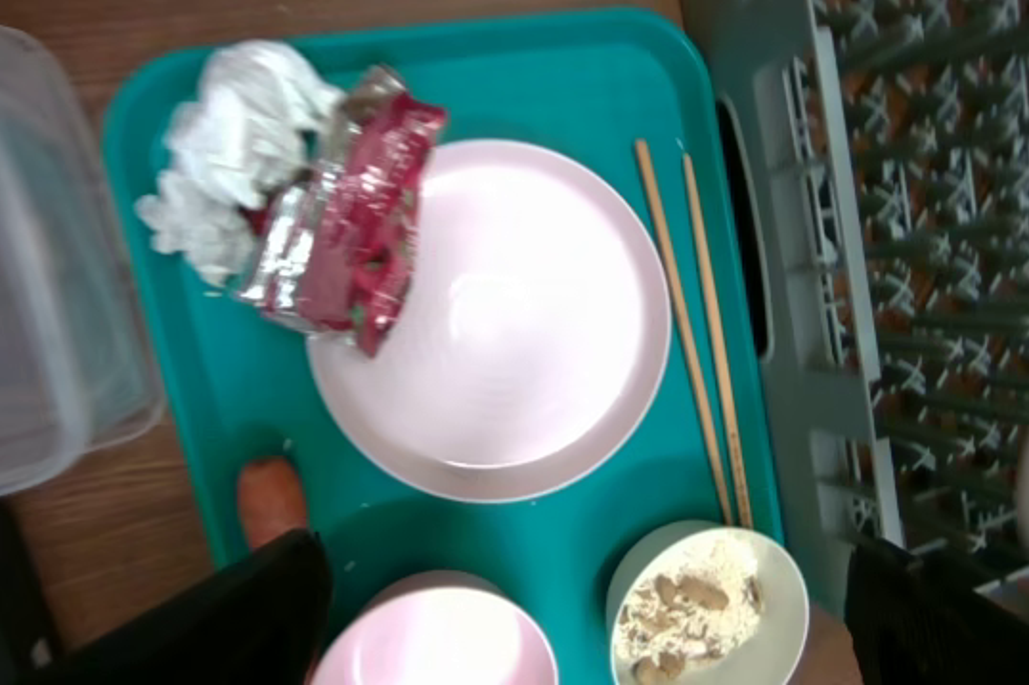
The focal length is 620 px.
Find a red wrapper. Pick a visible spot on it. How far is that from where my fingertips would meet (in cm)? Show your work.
Where the fingertips would meet: pixel (584, 562), depth ≈ 9.5 cm
Red wrapper: pixel (350, 226), depth ≈ 27.1 cm
Forward = object depth − fingertip depth = 27.1 − 9.5 = 17.6 cm
Right of the fingertips ≈ -10.4 cm
Down from the fingertips ≈ -8.4 cm
Straight-line distance = √(forward² + right² + down²) = √(17.6² + (-10.4)² + (-8.4)²) = 22.1 cm
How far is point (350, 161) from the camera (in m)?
0.266
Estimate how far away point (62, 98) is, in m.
0.276
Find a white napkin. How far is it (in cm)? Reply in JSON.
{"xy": [228, 150], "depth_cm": 25.2}
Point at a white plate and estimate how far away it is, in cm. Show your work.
Pixel: (496, 322)
Opposite edges: (406, 481), (606, 184)
Span in pixels = √((606 − 406)² + (481 − 184)²) = 358 px
Actual span ≈ 18.7 cm
Distance = focal length × actual span / span in pixels = 620 × 18.7 / 358 = 32.4 cm
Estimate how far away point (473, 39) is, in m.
0.317
